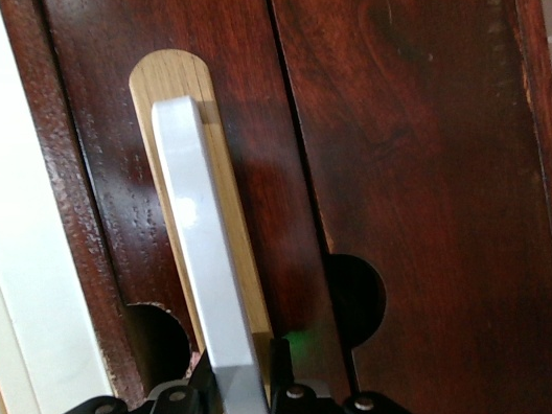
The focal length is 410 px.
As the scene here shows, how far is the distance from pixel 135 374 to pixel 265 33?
14.3cm

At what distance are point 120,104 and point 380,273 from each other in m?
0.122

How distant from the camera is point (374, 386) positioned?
17.2 cm

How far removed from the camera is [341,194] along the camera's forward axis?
0.163m

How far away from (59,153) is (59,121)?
12 millimetres

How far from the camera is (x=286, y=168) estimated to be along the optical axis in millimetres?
160

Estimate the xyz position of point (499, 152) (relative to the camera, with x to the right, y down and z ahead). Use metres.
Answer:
(0.093, -0.023, 0.169)

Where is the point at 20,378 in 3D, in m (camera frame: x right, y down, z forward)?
(-0.100, 0.068, 0.157)

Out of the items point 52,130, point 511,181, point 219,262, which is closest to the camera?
point 219,262

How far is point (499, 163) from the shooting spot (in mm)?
170

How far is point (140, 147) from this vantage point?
153 millimetres

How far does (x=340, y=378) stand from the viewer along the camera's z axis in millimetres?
170

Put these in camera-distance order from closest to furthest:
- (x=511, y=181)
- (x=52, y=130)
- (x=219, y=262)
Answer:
1. (x=219, y=262)
2. (x=52, y=130)
3. (x=511, y=181)

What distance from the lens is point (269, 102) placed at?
0.157 meters

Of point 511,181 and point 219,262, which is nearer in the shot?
point 219,262

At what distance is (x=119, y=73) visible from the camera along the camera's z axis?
15.0cm

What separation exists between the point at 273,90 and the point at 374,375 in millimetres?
126

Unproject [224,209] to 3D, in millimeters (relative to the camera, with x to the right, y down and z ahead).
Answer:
(-19, 1, 148)

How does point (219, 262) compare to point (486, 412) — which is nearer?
point (219, 262)

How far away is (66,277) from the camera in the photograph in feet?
0.508

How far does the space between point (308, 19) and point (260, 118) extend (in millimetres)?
42

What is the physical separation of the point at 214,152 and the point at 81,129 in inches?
2.01

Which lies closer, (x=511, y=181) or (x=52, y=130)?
(x=52, y=130)
